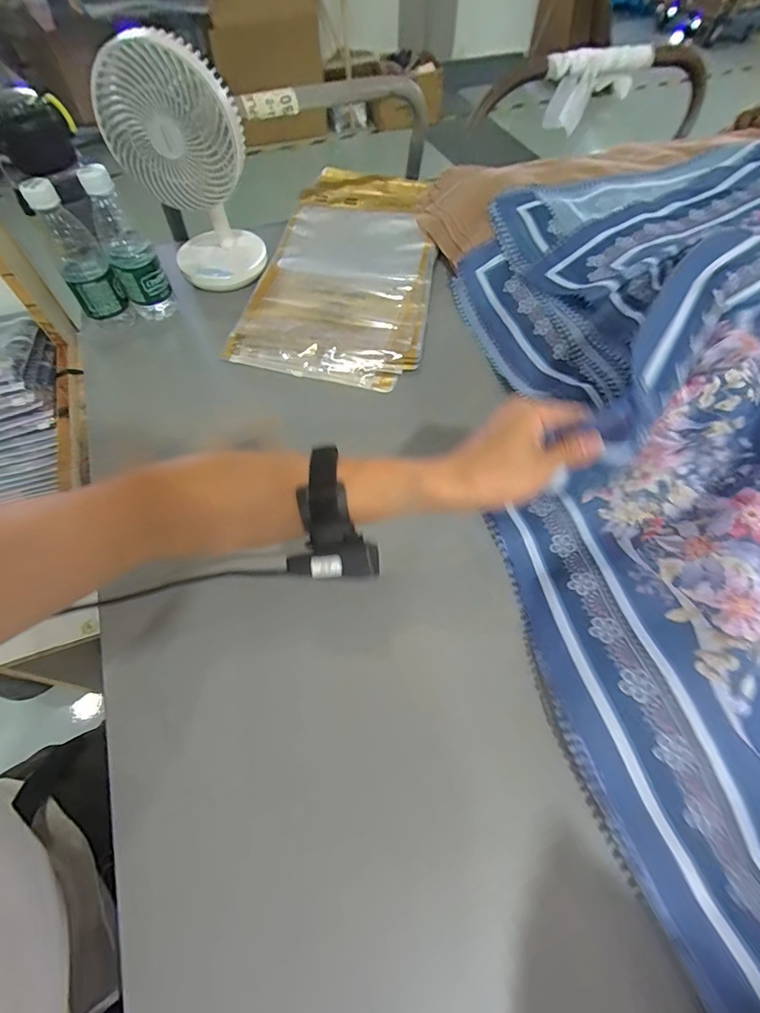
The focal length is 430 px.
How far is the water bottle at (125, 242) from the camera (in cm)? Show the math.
Endpoints: (87, 164), (163, 318)
True size ~ 23.0 cm
Size in the image = sqrt((163 - 87)**2 + (318 - 164)**2) = 172 px
Depth = focal length * true size / size in the image = 430 * 23.0 / 172 = 57.5 cm
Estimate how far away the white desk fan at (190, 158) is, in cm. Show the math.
Endpoints: (117, 34), (260, 273)
True size ~ 37.2 cm
Size in the image = sqrt((260 - 117)**2 + (273 - 34)**2) = 279 px
Depth = focal length * true size / size in the image = 430 * 37.2 / 279 = 57.3 cm
